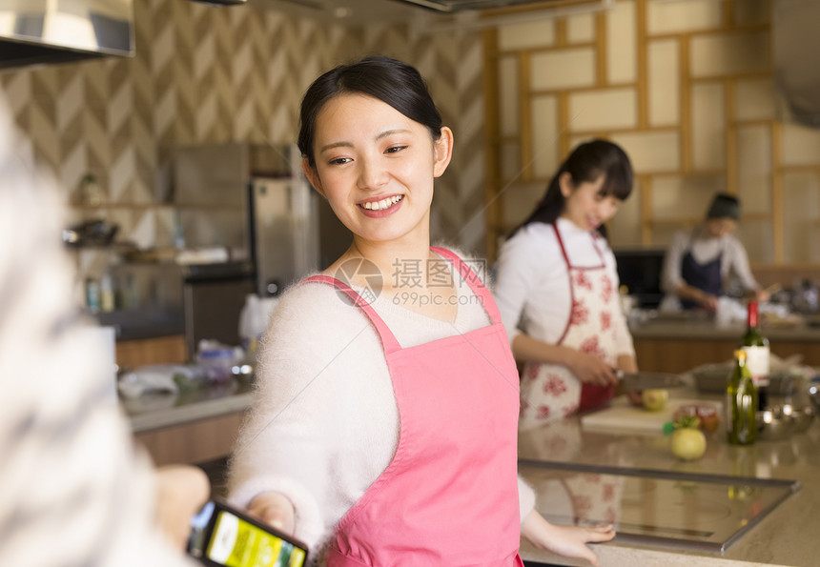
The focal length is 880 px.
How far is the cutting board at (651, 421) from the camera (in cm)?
221.1
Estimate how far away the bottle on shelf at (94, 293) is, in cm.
517.2
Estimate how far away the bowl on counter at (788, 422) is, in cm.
197.3
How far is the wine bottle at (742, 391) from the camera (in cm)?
193.7
